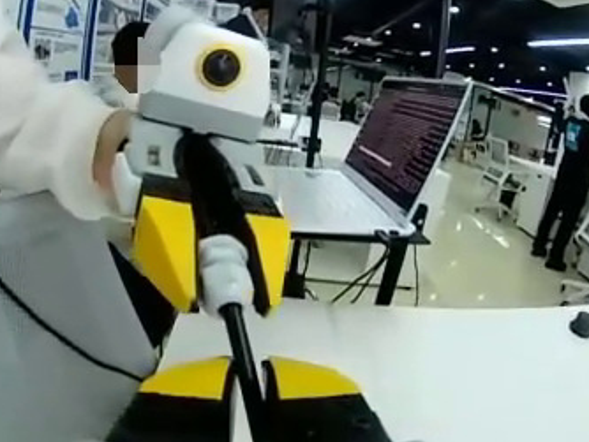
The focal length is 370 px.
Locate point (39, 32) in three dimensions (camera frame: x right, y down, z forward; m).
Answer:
(-1.443, -1.073, 1.561)

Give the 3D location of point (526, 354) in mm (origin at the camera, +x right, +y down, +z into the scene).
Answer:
(403, 235, 521)

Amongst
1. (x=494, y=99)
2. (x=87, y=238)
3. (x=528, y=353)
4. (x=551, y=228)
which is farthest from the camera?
(x=494, y=99)

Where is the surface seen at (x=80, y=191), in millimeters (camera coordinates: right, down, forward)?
(-171, -22, 263)

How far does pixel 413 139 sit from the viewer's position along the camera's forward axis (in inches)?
23.86

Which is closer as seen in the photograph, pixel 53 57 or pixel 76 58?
pixel 53 57

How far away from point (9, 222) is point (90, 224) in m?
0.108

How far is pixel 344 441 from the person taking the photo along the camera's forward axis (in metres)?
0.071

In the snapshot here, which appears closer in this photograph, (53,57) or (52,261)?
(52,261)

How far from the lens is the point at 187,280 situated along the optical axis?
12.2cm

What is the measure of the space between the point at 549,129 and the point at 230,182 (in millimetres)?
6558

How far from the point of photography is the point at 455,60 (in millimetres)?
5196

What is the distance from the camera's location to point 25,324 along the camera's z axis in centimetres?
24.6

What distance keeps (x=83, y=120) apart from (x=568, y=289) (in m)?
3.377

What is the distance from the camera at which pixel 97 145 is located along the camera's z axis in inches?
9.85

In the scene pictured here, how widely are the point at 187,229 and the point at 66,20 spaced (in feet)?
8.179

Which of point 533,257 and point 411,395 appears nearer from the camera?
point 411,395

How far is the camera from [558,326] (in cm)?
60.6

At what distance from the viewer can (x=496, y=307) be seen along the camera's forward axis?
2208 millimetres

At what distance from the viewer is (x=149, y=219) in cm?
13.4

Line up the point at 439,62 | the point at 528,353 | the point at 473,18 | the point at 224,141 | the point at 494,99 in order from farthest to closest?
the point at 494,99 > the point at 473,18 > the point at 439,62 > the point at 528,353 > the point at 224,141

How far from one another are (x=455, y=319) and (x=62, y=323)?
606 millimetres

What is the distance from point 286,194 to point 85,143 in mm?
433
